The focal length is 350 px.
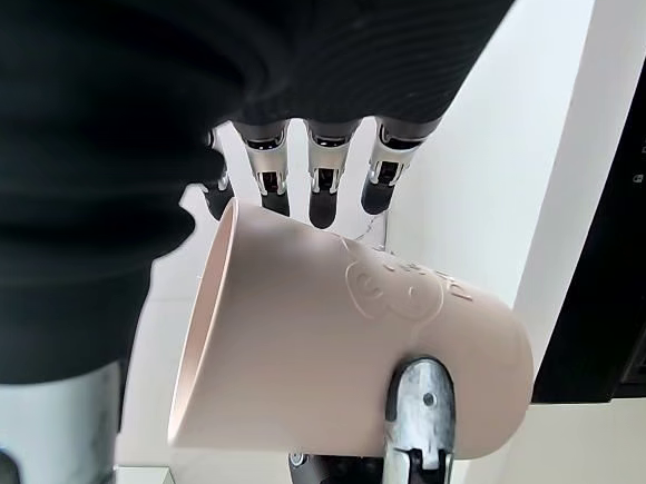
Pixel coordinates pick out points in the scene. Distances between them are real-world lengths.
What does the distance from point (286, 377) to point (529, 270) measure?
26.5 cm

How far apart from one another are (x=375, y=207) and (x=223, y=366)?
0.115 meters

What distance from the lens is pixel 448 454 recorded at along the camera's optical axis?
10.3cm

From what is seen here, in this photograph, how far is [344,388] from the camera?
0.102m

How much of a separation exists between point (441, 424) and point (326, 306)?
0.049 m

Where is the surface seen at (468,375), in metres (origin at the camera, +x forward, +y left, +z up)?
(0.119, -0.048, -0.045)

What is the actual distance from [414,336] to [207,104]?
8.9 cm

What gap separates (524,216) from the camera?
0.913ft

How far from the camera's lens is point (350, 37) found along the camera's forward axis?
66 millimetres

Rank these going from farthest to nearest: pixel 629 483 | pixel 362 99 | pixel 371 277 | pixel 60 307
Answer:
pixel 629 483 > pixel 371 277 > pixel 362 99 > pixel 60 307

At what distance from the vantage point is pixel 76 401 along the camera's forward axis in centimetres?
5.7

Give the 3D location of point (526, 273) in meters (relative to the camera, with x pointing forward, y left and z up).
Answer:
(0.295, -0.162, -0.026)

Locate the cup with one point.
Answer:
[368, 339]

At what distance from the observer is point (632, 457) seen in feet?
1.522

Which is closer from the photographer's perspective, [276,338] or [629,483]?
[276,338]

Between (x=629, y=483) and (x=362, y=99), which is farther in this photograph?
(x=629, y=483)

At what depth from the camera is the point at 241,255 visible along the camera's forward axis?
0.309ft

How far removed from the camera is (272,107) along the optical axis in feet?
0.280
